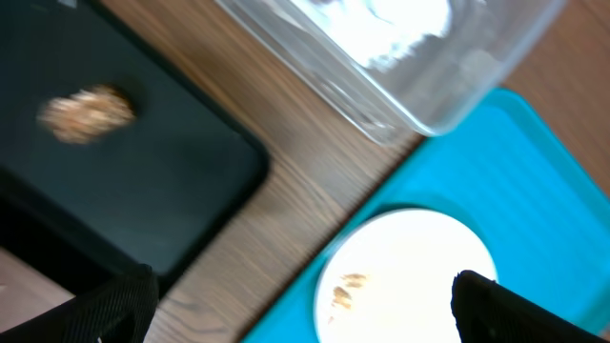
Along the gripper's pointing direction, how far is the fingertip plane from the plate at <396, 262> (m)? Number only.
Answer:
0.169
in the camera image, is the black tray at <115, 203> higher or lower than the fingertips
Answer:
higher
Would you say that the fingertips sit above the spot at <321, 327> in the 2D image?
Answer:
yes
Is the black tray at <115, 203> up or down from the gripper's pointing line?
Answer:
down
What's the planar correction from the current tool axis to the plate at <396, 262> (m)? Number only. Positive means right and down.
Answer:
(0.092, 0.146)
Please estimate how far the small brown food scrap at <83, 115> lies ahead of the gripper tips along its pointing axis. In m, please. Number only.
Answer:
0.165
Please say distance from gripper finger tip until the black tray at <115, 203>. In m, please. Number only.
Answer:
0.244
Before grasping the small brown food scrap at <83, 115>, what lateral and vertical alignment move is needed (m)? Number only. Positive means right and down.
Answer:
(-0.174, -0.006)
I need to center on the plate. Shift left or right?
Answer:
right
